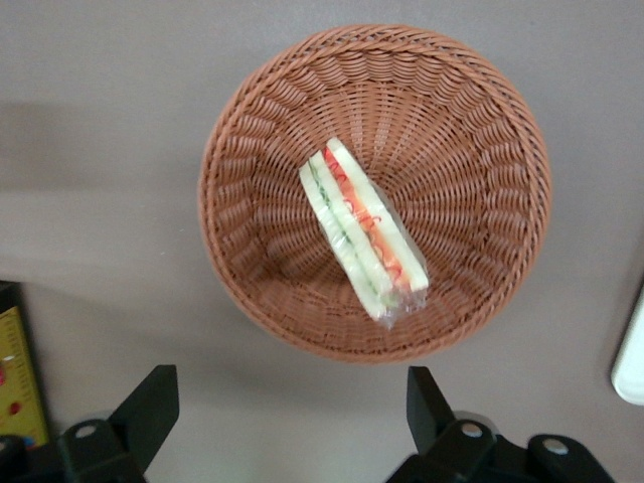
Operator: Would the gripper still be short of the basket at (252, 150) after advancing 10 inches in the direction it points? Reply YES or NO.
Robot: NO
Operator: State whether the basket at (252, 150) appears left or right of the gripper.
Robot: In this image, the basket at (252, 150) sits on the gripper's left.
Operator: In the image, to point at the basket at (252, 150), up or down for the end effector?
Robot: In image space, the end effector points at the basket at (252, 150) after moving up.
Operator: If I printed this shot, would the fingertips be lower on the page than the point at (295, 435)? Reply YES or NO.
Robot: NO.
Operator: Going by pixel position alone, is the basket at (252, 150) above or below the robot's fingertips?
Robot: The basket at (252, 150) appears above the robot's fingertips in the shot.
